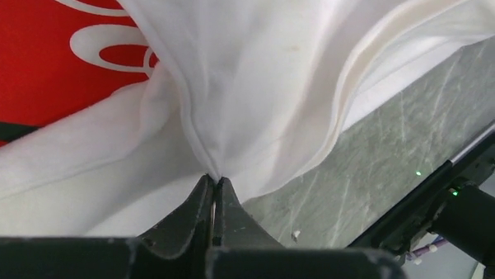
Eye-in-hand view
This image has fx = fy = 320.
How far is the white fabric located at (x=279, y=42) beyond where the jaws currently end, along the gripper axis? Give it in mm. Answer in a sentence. The forward distance from the fingertips along the gripper's axis to the white fabric located at (x=279, y=42) is 49 millimeters.
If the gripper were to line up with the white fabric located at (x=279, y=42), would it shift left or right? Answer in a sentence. The white fabric located at (x=279, y=42) is positioned to the gripper's right.
